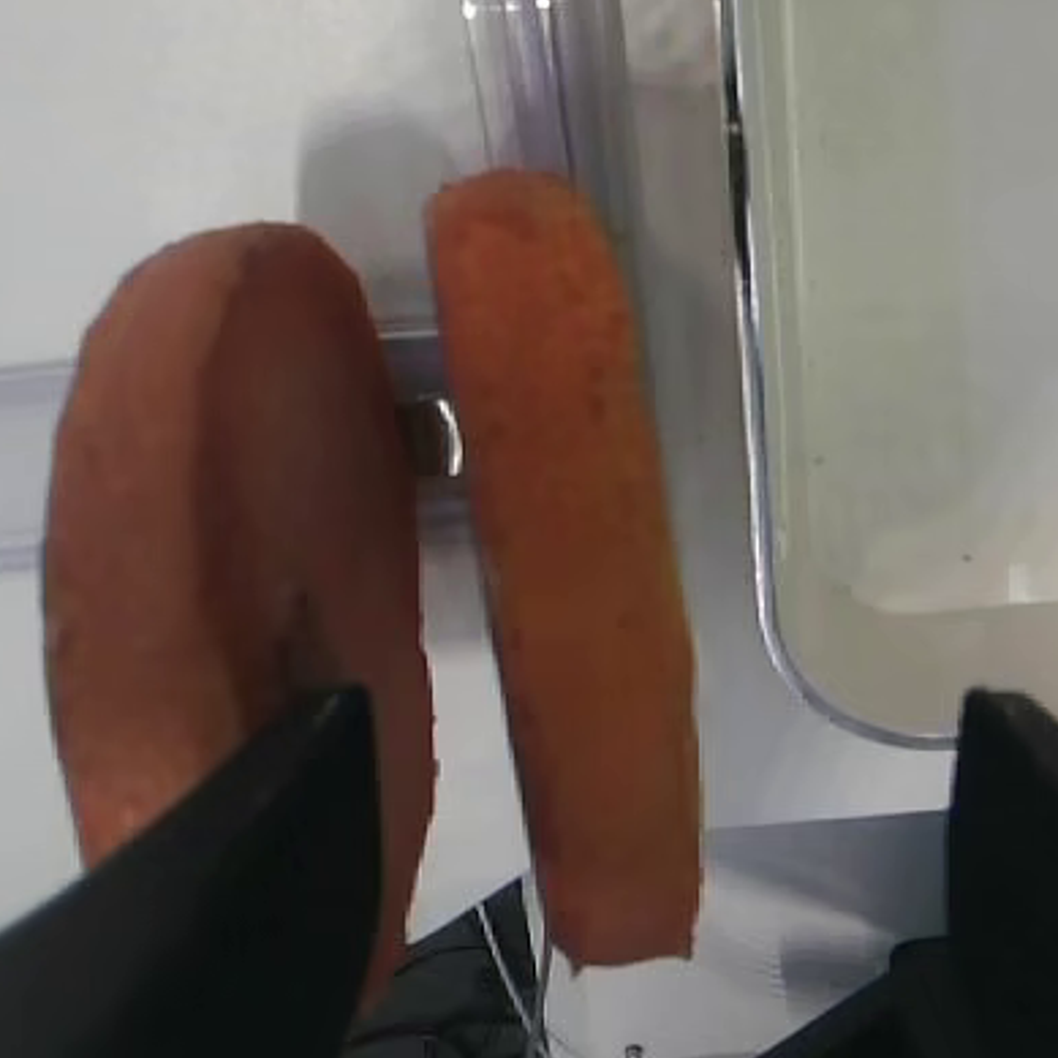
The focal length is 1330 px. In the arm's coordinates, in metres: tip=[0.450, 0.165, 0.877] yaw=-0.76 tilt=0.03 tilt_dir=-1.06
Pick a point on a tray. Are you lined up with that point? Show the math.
Tray: at (773, 523)
Going straight down, the gripper lands at: (669, 738)
Offset right in the image ≈ 0.021 m
Offset up in the image ≈ -0.019 m, after correcting for the viewing angle (in raw pixels, the point is above the landing spot)
Image right, in the arm's axes = (cos(yaw), sin(yaw)) = (cos(-0.76), sin(-0.76)) = (0.725, -0.689)
Image up, in the arm's axes = (-sin(yaw), cos(yaw)) = (0.689, 0.725)
Move = offset right · image right + offset up · image up = 0.021 · (0.725, -0.689) + (-0.019) · (0.689, 0.725) = (0.002, -0.028) m
Target = tip + move = (0.450, 0.165) + (0.002, -0.028) = (0.452, 0.137) m
Length of the move = √(0.002² + (-0.028)²) = 0.028 m
Lined up (within 0.02 m)? 0.028 ≥ 0.02, so no
